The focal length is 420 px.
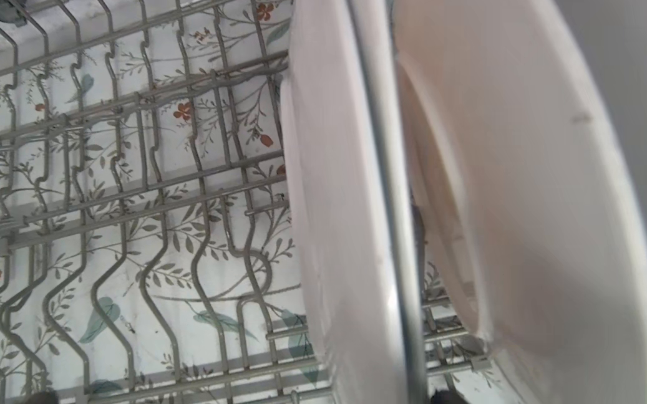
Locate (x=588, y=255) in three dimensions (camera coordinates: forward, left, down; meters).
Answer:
(0.087, -0.047, 0.009)

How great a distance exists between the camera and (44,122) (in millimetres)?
288

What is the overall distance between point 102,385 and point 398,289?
23.4 centimetres

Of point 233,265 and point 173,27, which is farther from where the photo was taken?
point 173,27

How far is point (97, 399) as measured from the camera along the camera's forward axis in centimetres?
23.6

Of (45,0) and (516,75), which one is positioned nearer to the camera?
(516,75)

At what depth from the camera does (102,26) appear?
31.0cm

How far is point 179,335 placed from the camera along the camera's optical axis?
247 mm

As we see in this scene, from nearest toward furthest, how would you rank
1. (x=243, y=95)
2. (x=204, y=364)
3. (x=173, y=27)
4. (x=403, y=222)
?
1. (x=403, y=222)
2. (x=204, y=364)
3. (x=243, y=95)
4. (x=173, y=27)

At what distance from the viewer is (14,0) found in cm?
27.5

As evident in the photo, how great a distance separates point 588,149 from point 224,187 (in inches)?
8.62

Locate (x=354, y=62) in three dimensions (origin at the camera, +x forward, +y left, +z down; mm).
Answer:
(81, -5, -25)

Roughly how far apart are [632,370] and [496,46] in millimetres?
62

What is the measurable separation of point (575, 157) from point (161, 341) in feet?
0.769

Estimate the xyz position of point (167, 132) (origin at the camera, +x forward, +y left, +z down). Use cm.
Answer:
(28.2, 11.2, -4.7)

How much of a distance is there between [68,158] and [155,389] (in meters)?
0.166

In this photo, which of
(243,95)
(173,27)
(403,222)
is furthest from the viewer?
(173,27)

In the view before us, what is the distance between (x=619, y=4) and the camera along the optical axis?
95 mm

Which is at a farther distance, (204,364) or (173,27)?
(173,27)

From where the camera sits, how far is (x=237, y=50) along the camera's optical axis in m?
0.296

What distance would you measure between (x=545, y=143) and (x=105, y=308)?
25.6 cm

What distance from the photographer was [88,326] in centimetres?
25.0

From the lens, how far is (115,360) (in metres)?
0.244
